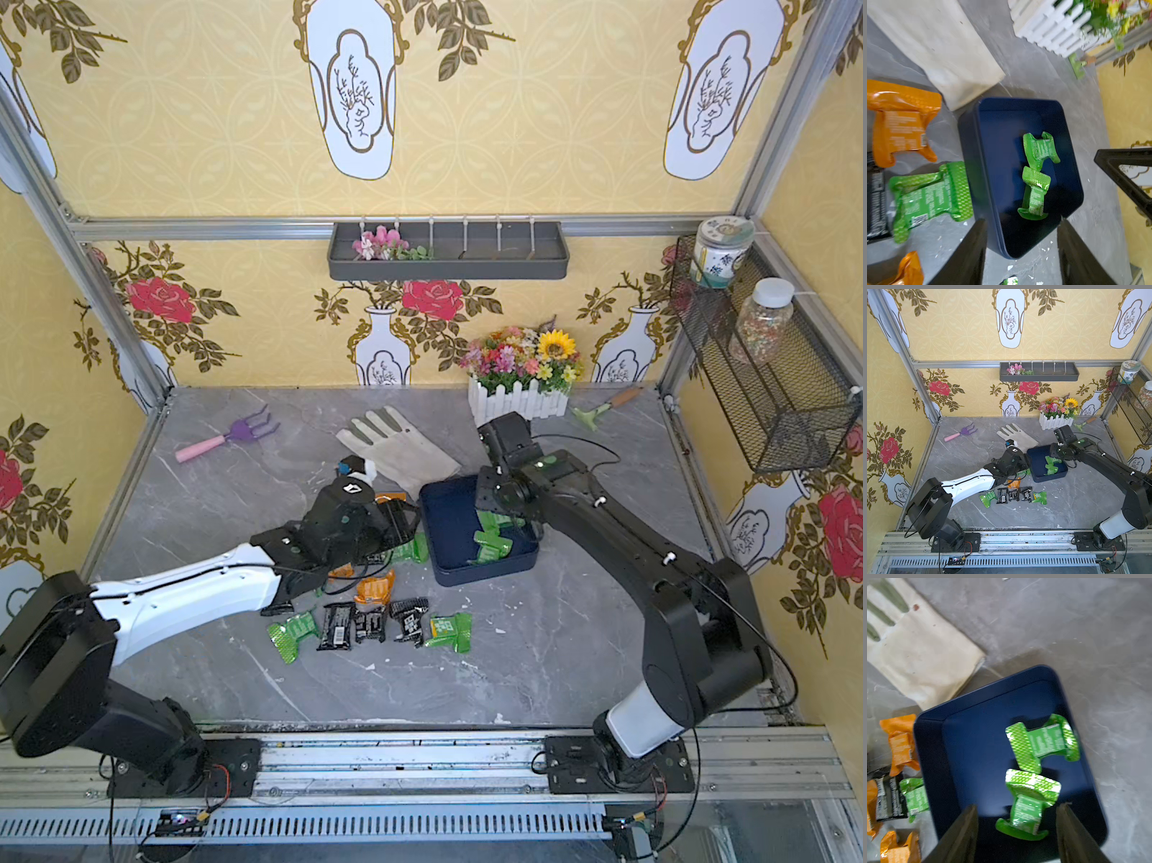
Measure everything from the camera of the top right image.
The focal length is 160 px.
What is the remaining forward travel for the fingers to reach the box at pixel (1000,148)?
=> 6.4in
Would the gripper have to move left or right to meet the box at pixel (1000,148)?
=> left
